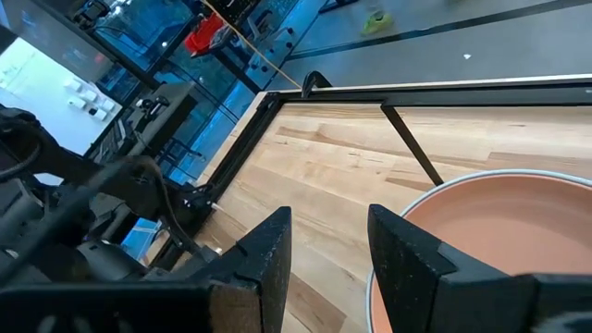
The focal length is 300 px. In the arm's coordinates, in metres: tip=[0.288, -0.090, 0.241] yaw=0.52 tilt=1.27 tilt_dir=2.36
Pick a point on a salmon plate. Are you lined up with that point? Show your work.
Salmon plate: at (500, 230)
Where the gripper would land if lowered straight down: below the image
Offset right in the image ~ 0.041 m
Offset up in the image ~ 0.062 m
Image right, in the arm's axes = (cos(yaw), sin(yaw)) = (cos(0.52), sin(0.52)) = (0.868, 0.497)
Image up, in the arm's axes = (-sin(yaw), cos(yaw)) = (-0.497, 0.868)
Move = offset right * image right + offset up * image up = 0.041 * (0.868, 0.497) + 0.062 * (-0.497, 0.868) = (0.005, 0.074) m
Target = tip + move = (0.288, -0.090) + (0.005, 0.074) = (0.293, -0.016) m
Distance to move = sqrt(0.005**2 + 0.074**2) = 0.074 m
Lined up (within 0.02 m)? 0.074 >= 0.02, so no
